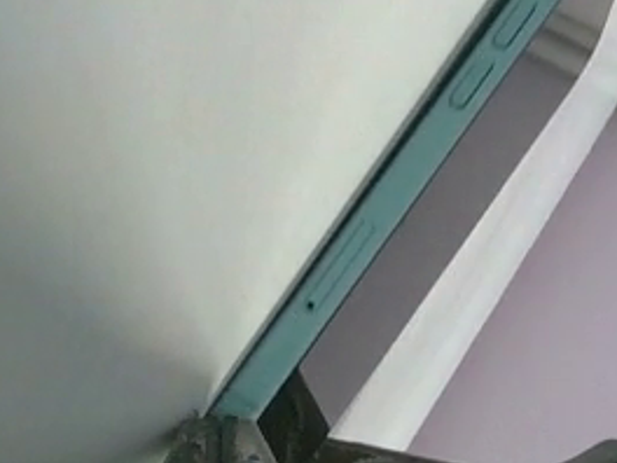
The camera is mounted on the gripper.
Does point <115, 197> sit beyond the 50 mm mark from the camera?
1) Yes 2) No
1
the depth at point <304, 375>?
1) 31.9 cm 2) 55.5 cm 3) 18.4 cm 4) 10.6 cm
3
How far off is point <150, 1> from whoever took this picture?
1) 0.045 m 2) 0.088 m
2
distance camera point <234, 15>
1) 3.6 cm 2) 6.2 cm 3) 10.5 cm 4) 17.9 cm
3
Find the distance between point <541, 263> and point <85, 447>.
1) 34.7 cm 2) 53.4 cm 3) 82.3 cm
2
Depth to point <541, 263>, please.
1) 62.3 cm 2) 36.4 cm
1
